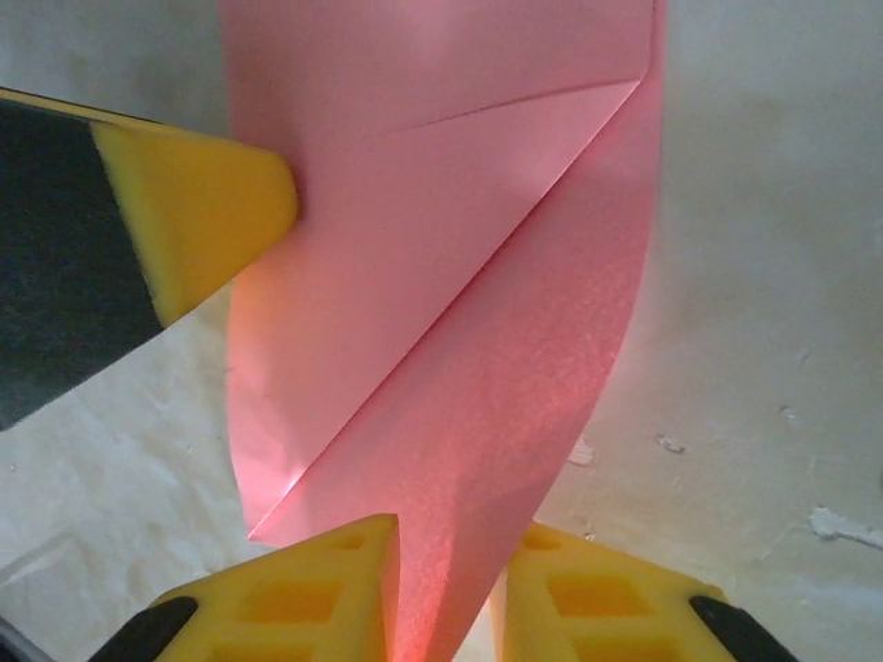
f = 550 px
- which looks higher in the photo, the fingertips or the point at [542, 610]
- The fingertips
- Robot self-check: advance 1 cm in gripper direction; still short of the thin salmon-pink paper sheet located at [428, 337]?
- Yes
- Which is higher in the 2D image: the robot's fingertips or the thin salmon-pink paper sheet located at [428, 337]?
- The thin salmon-pink paper sheet located at [428, 337]
